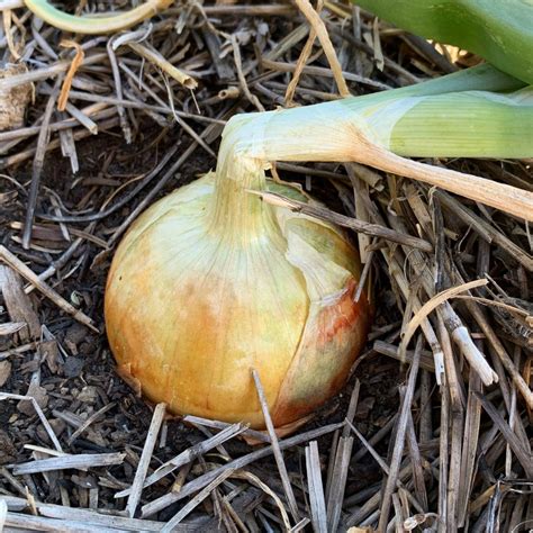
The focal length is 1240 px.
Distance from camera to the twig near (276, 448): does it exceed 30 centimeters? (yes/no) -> yes
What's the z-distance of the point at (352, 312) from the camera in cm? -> approximately 44.0 centimeters
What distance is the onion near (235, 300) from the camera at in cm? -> approximately 41.9 centimeters
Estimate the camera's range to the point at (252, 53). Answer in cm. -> approximately 53.0 centimeters
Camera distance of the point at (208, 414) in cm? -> approximately 43.6 centimeters
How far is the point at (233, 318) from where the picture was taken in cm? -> approximately 41.9 centimeters
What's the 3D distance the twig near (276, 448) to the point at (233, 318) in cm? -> approximately 4.6 centimeters
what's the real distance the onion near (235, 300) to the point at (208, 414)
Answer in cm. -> approximately 4.5 centimeters
